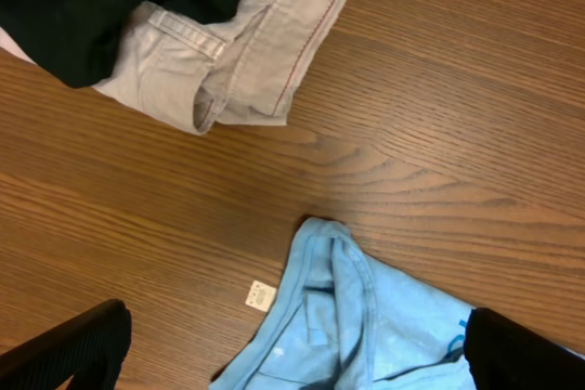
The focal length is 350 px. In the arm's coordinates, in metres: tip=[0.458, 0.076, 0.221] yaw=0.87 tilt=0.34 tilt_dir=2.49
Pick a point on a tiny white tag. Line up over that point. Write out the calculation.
Tiny white tag: pixel (261, 294)
Spot straight below the gripper: (304, 204)
Gap right in the picture ≈ -0.039 m
Gap up in the picture ≈ -0.087 m
Picture right, in the arm's axes = (cos(yaw), sin(yaw)) = (cos(0.87), sin(0.87)) = (0.645, 0.764)
Picture up, in the arm's axes = (-sin(yaw), cos(yaw)) = (-0.764, 0.645)
Move = gap right × picture right + gap up × picture up = -0.039 × (0.645, 0.764) + (-0.087) × (-0.764, 0.645) = (0.041, -0.086) m
New position = tip + move = (0.458, 0.076) + (0.041, -0.086) = (0.499, -0.010) m
Distance to move = √(0.041² + (-0.086)²) = 0.095 m
Lined up before the move (within 0.02 m)? 0.095 ≥ 0.02, so no
